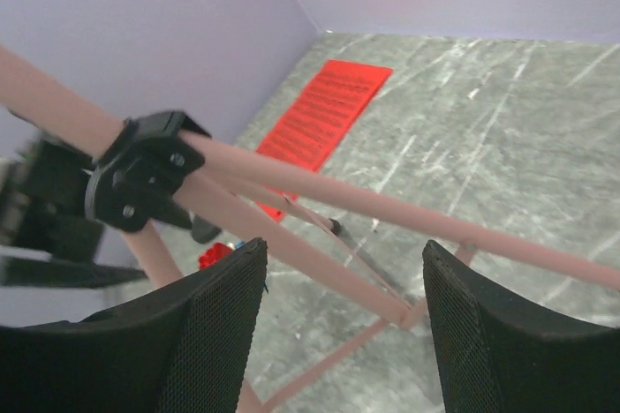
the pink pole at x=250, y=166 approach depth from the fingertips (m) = 0.041
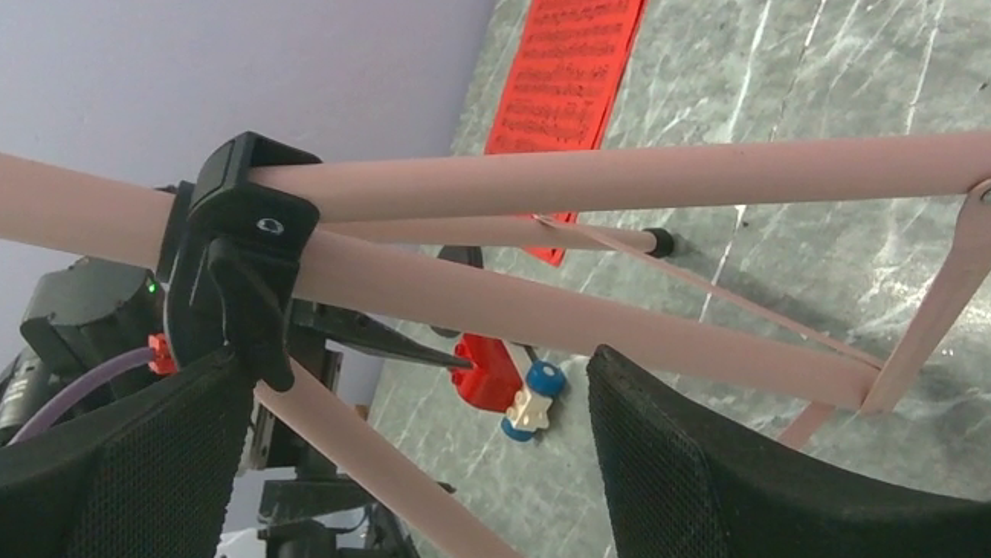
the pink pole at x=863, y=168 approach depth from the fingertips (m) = 0.024
